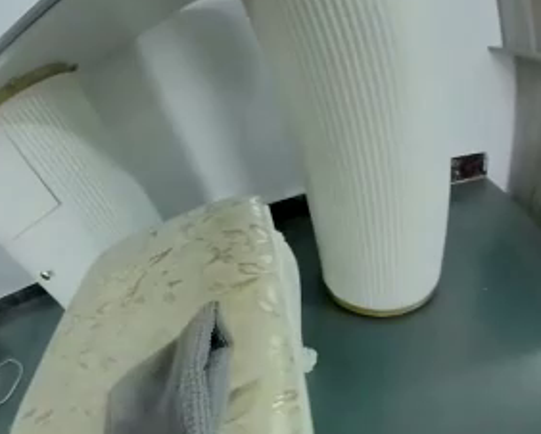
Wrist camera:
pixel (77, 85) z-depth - 56.7 centimeters
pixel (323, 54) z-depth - 39.9 centimeters
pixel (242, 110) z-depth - 89.6 centimeters
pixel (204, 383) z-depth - 9.6 centimeters
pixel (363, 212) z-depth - 52.1 centimeters
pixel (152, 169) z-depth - 94.6 centimeters
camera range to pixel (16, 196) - 44.9 centimeters
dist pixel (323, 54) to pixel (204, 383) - 42.6 centimeters
